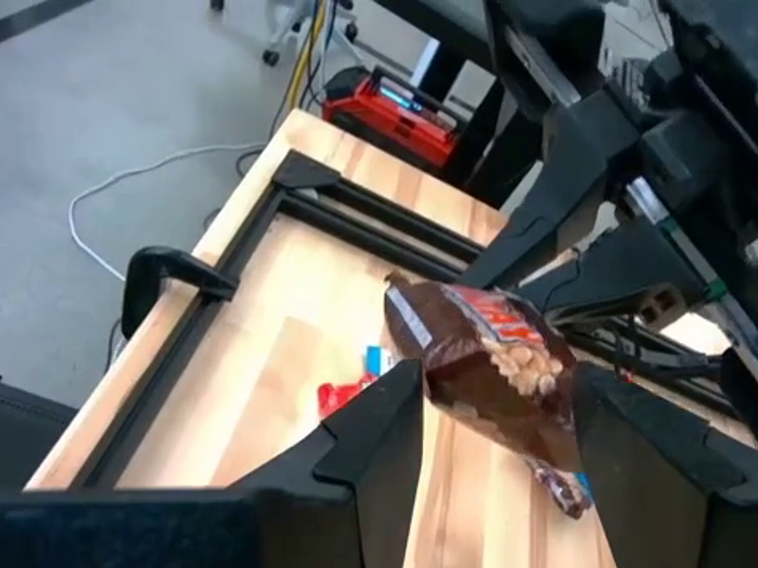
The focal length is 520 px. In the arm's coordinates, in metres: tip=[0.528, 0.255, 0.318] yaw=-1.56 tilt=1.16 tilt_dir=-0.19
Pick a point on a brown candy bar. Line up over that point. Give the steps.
Brown candy bar: at (500, 361)
Going straight down, the gripper lands at: (500, 382)
Offset right in the picture ≈ -0.001 m
Offset up in the picture ≈ 0.003 m
Picture right, in the arm's axes = (cos(yaw), sin(yaw)) = (cos(-1.56), sin(-1.56)) = (0.011, -1.000)
Picture up, in the arm's axes = (-sin(yaw), cos(yaw)) = (1.000, 0.011)
Move = offset right × picture right + offset up × picture up = -0.001 × (0.011, -1.000) + 0.003 × (1.000, 0.011) = (0.003, 0.001) m
Goal = tip + move = (0.528, 0.255) + (0.003, 0.001) = (0.531, 0.256) m
Length of the move = √(0.003² + 0.001²) = 0.003 m
Lined up to begin with (within 0.02 m)? 0.003 < 0.02, so yes
